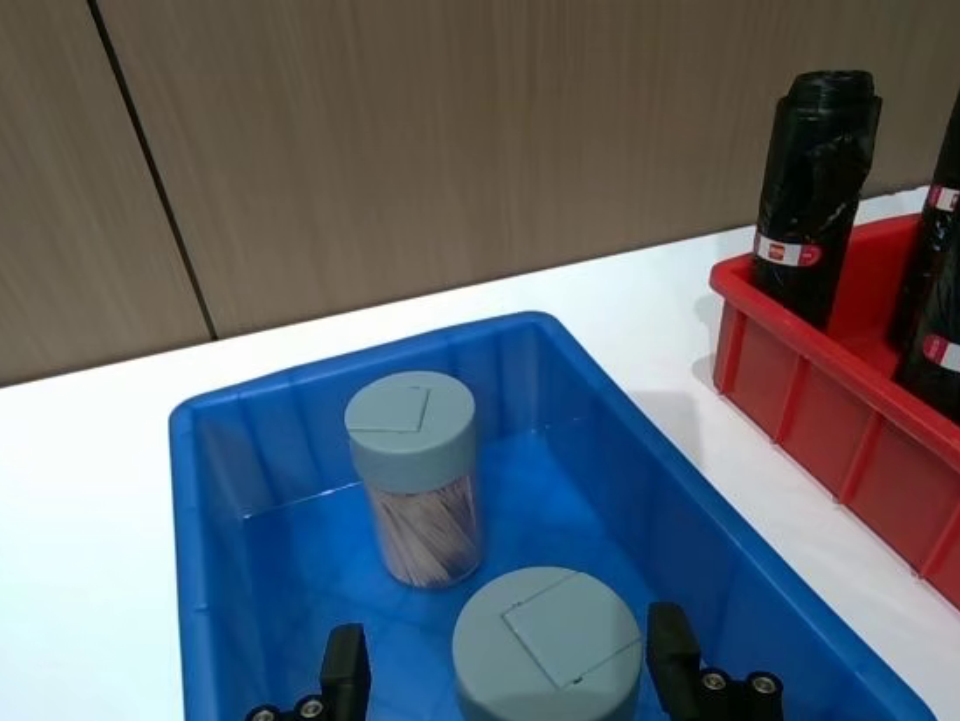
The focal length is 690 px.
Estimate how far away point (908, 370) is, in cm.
26.5
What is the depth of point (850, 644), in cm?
18.0
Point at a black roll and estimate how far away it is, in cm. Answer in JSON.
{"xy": [822, 139], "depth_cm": 28.2}
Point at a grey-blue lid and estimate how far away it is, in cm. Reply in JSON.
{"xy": [411, 420], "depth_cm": 24.0}
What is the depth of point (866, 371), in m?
0.275
